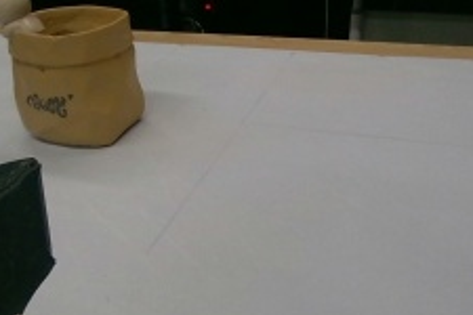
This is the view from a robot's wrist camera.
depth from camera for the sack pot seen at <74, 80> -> Close to 0.276 m.
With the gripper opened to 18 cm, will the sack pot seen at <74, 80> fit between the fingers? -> yes
